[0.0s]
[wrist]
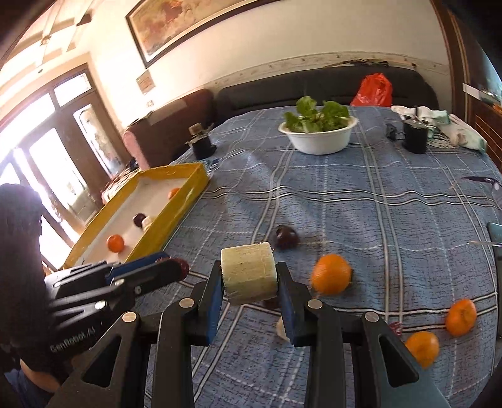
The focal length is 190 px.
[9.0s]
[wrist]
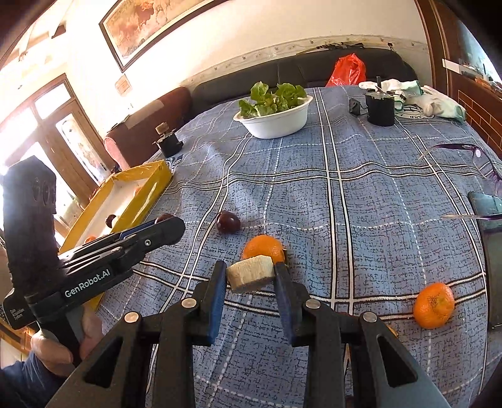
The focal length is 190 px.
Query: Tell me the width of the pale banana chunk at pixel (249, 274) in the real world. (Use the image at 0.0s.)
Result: 3.0 cm
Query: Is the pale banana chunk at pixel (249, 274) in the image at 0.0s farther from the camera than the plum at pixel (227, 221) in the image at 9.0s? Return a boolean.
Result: false
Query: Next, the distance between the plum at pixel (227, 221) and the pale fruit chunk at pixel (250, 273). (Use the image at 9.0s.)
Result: 9.7 cm
